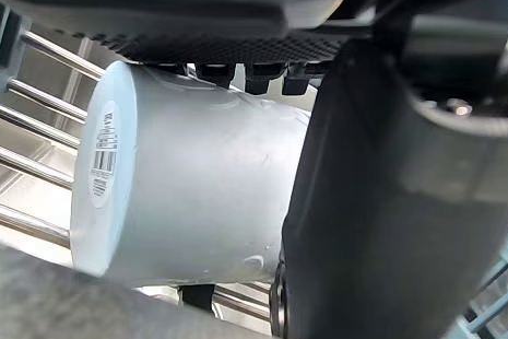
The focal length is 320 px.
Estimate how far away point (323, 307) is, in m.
0.063
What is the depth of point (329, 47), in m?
0.073
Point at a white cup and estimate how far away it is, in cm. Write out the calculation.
Location: (188, 190)
Endpoints: (160, 284), (205, 82)
Size in pixels = √((205 - 160)² + (284 - 82)²) = 207 px
True size ≈ 5.3 cm
Depth = focal length × true size / size in pixels = 320 × 5.3 / 207 = 8.2 cm
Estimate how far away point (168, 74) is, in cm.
8.5
